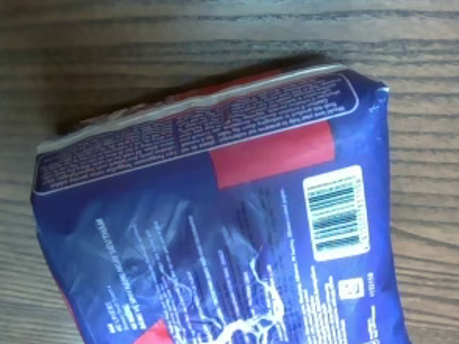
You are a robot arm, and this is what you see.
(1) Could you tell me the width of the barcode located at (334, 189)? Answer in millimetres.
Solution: 19 millimeters.
